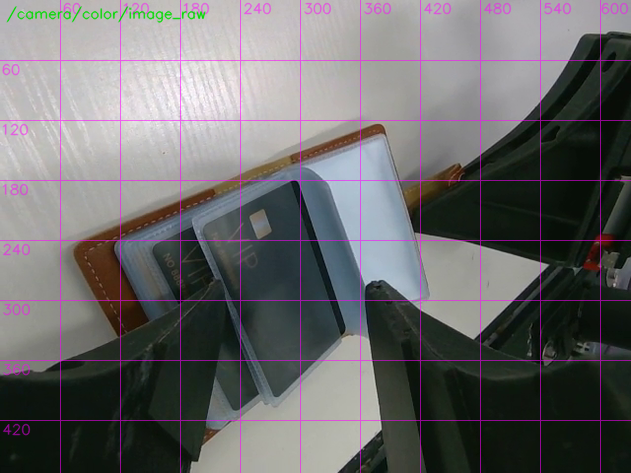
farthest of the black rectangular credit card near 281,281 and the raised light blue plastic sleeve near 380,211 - The raised light blue plastic sleeve.
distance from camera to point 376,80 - 22.0 cm.
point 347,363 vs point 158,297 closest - Point 158,297.
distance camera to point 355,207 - 19.6 cm.
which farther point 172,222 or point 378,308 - Point 172,222.
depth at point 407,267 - 21.3 cm.
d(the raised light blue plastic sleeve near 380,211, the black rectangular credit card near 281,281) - 6.5 cm.
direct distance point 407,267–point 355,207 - 4.7 cm.
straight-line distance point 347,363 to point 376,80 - 16.5 cm.
